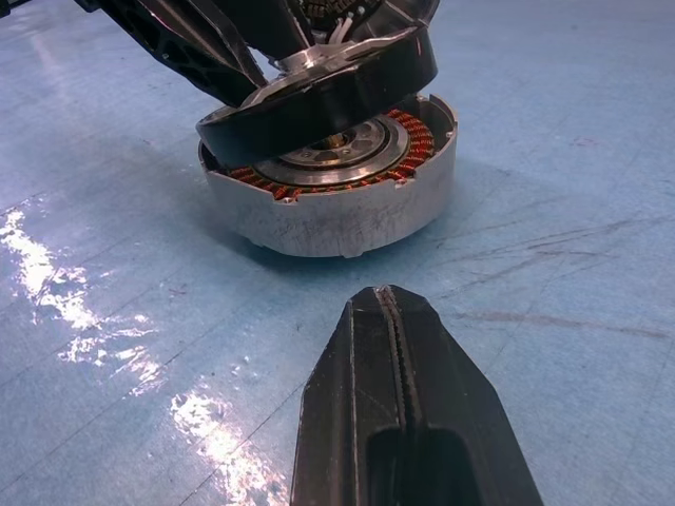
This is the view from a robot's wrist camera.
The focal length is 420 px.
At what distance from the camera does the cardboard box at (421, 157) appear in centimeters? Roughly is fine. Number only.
Not found
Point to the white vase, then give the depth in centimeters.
Not found
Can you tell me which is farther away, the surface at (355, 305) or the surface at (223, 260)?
surface at (223, 260)
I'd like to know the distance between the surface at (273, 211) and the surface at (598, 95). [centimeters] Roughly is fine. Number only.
21
